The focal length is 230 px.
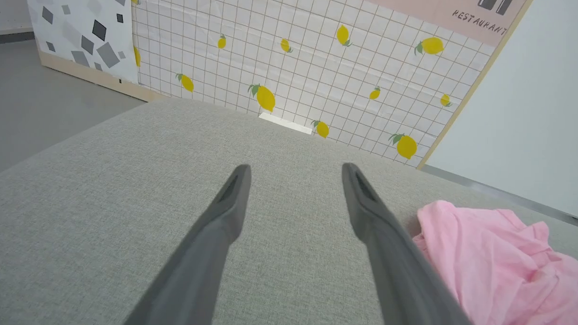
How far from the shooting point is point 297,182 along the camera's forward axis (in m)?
0.312

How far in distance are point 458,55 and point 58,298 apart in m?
1.004

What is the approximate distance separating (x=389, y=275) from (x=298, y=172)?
0.848 feet

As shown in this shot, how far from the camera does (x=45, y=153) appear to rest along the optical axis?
10.03 inches

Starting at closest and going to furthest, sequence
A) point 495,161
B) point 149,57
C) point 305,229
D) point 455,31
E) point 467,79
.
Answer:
point 305,229 → point 455,31 → point 467,79 → point 149,57 → point 495,161

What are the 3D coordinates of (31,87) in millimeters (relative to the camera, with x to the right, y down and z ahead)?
(-1142, -330, 955)

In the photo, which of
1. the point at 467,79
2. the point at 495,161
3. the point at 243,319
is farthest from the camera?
the point at 495,161

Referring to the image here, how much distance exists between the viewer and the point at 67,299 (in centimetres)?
15.4

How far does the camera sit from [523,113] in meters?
0.909

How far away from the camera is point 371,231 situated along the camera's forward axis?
3.61 inches

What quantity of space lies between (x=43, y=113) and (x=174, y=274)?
123.3 centimetres

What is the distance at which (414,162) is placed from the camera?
0.944 metres

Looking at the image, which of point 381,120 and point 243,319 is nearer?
point 243,319

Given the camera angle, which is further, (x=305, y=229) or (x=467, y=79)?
(x=467, y=79)

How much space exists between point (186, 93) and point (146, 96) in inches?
8.58

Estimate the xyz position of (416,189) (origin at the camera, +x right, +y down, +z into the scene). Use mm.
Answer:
(204, 43, 377)

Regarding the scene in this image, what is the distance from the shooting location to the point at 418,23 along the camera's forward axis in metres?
0.701

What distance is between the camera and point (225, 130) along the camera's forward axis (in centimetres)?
38.0

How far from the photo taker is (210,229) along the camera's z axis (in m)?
0.079

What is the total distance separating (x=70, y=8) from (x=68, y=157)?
3.577 feet

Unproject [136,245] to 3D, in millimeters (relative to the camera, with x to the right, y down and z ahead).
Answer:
(-129, 70, 195)

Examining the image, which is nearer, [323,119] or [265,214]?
[265,214]

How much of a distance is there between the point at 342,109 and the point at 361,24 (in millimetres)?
291
